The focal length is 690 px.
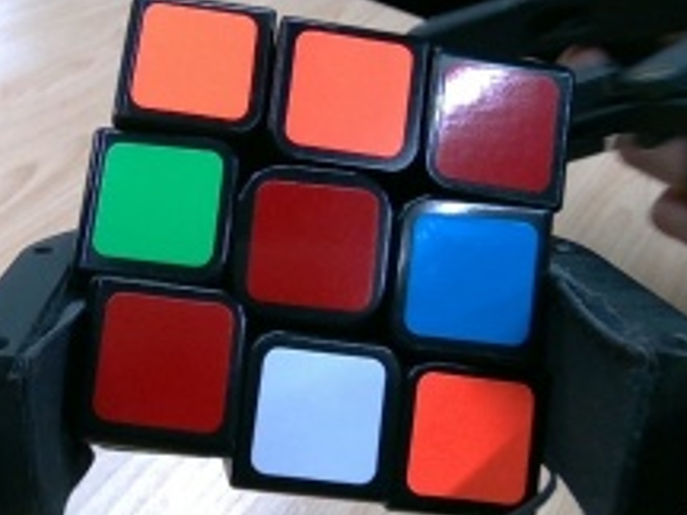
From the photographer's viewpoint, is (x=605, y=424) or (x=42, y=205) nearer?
(x=605, y=424)

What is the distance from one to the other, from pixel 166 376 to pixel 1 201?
23.1 centimetres

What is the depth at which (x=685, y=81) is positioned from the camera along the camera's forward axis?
186mm

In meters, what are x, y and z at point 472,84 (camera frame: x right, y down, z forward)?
(0.015, -0.021, 0.089)

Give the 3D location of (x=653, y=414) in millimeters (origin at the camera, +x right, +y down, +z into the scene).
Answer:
(30, 16, 74)

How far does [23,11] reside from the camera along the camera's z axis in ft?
1.36

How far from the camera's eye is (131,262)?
0.08 m

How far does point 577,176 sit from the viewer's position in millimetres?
392

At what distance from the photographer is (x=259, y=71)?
85 millimetres

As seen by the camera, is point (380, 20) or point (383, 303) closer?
point (383, 303)

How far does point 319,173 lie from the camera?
8.5 cm

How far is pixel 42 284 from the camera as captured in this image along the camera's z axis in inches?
3.17

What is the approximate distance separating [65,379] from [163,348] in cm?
1.2

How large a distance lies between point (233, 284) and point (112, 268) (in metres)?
0.01

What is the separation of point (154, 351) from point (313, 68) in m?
0.04

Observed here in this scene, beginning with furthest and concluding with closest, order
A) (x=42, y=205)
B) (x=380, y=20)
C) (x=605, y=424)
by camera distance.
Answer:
(x=380, y=20) > (x=42, y=205) > (x=605, y=424)

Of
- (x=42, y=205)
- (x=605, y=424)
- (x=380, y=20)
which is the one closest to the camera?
(x=605, y=424)

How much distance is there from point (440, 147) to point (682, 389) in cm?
3.7

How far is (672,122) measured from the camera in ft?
0.62

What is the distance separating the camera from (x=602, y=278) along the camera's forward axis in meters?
0.09

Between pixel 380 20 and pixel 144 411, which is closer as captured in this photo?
pixel 144 411

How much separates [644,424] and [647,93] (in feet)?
0.44

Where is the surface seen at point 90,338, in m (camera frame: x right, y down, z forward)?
(-0.030, 0.010, 0.080)
